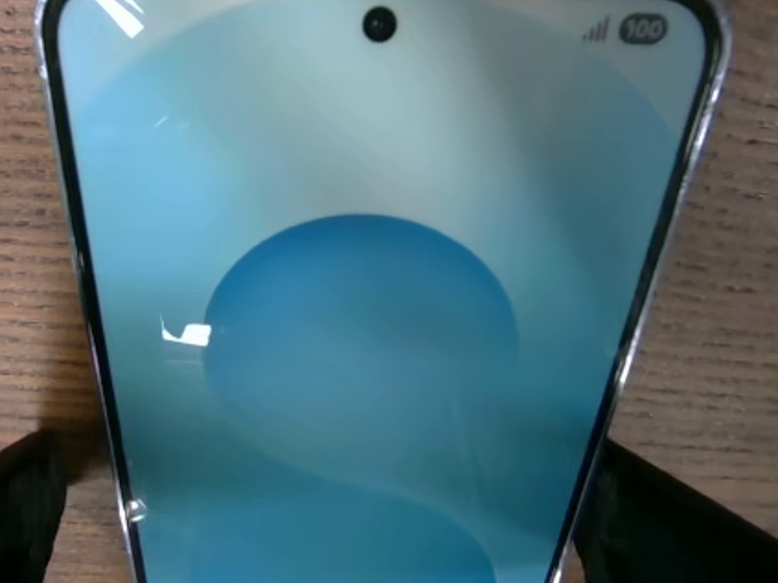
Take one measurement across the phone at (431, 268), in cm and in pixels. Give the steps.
Actual span ≈ 7.1 cm
Endpoints: (76, 268), (655, 268)
Span in pixels = 655 - 76 = 579 px
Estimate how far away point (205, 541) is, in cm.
9.3
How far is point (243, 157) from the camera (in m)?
0.066
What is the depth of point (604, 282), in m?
0.073
